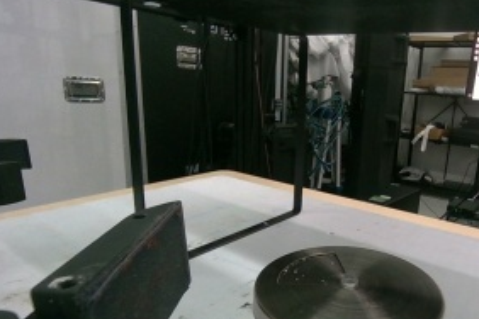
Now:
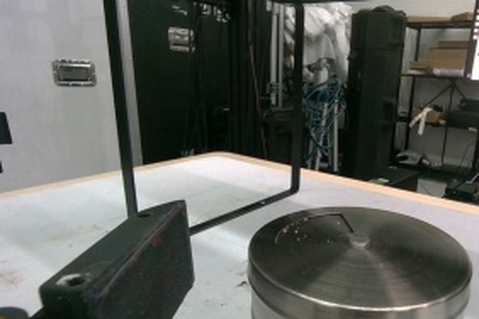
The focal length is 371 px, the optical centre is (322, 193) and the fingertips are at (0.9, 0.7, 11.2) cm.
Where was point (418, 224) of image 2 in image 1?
[402, 265]
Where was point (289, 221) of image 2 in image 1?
[290, 260]
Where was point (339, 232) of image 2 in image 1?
[332, 272]
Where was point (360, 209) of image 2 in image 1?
[352, 248]
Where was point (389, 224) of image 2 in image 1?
[376, 265]
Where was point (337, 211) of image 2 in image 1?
[331, 250]
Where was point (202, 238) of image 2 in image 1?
[207, 258]
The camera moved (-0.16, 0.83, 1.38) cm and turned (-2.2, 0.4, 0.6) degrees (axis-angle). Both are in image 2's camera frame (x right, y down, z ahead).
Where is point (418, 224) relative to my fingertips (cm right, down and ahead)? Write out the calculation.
Same point in image 1: (402, 265)
Lens distortion: small
Corrected for the turn = (402, 265) rotated by (2.2, -0.4, -0.6) degrees = (399, 249)
Disparity in y = 249 - 224 = 25 px
Pixels from centre = 249 - 193 = 56 px
Depth = (focal length * move down - pixels from centre * move ahead) / disparity = (371 * 0.83 - 56 * 1.38) / 25 = (307.93 - 77.28) / 25 = 230.65 / 25 = 9.2 cm
Right of the camera = (x - centre x) * depth / focal length = (418 - 322) * 9.2 / 371 = 2.4 cm
Down from the camera = (y - centre y) * depth / focal length = (224 - 193) * 9.2 / 371 = 0.8 cm
From the fingertips = (right, down, depth) - fingertips = (2.4, 0.8, 9.2) - (0.9, 0.7, 11.2) = (1.5, 0.1, -2.0) cm
Is that point where the fingertips would close? yes
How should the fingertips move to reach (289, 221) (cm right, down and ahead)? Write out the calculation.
Same point in image 1: (290, 260)
Lens distortion: small
Corrected for the turn = (290, 260) rotated by (2.2, -0.4, -0.6) degrees = (288, 246)
Disparity in y = 246 - 221 = 25 px
Pixels from centre = 246 - 193 = 53 px
Depth = (focal length * move down - pixels from centre * move ahead) / disparity = (371 * 0.83 - 53 * 1.38) / 25 = (307.93 - 73.14) / 25 = 234.79 / 25 = 9.4 cm
Right of the camera = (x - centre x) * depth / focal length = (289 - 322) * 9.4 / 371 = -0.8 cm
Down from the camera = (y - centre y) * depth / focal length = (221 - 193) * 9.4 / 371 = 0.7 cm
From the fingertips = (right, down, depth) - fingertips = (-0.8, 0.7, 9.4) - (0.9, 0.7, 11.2) = (-1.7, 0.0, -1.8) cm
Is that point where the fingertips would close? yes
